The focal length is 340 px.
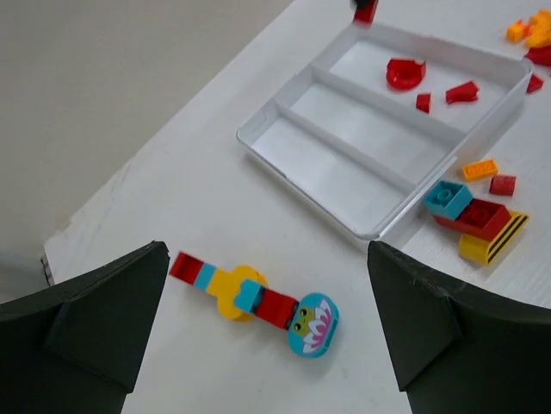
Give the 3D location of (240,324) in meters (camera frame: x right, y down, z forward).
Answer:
(-0.045, 0.134, 0.402)

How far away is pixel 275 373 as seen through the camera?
0.36 m

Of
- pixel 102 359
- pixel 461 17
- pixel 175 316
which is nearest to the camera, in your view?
pixel 102 359

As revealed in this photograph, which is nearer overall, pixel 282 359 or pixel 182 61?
pixel 282 359

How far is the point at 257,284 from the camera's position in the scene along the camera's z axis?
0.34 m

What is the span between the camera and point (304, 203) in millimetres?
440

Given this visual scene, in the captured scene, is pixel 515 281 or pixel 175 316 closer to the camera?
pixel 515 281

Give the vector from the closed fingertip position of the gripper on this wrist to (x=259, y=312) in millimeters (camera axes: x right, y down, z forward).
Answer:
(-13, 87, 197)

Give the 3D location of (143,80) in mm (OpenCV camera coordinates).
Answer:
(-229, -223, 569)

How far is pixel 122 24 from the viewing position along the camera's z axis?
1.652 ft

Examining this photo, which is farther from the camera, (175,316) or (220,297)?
(175,316)

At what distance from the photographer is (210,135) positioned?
574 mm

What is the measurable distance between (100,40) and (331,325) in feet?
1.68

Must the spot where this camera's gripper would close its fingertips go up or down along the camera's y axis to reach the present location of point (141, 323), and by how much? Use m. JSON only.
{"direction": "down", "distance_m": 0.026}

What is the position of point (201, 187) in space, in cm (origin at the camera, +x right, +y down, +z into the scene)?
(-12.1, -3.8, 52.9)

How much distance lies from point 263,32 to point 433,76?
355 millimetres

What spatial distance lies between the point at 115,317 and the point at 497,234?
0.32 m

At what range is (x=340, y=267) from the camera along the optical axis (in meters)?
0.38

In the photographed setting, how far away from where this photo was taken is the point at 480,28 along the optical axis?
451 millimetres

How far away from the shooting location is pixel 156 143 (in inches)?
24.65

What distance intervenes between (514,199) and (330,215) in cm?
18.9

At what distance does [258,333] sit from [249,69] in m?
0.46

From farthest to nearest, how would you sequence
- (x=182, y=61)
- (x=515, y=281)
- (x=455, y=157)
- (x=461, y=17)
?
(x=182, y=61), (x=461, y=17), (x=455, y=157), (x=515, y=281)

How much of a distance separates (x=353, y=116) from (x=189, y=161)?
27.5 cm

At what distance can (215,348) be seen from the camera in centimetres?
40.0

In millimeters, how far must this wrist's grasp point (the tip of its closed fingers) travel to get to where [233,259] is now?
304

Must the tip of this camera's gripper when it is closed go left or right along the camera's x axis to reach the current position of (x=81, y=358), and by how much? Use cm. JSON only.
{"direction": "left", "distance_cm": 4.6}
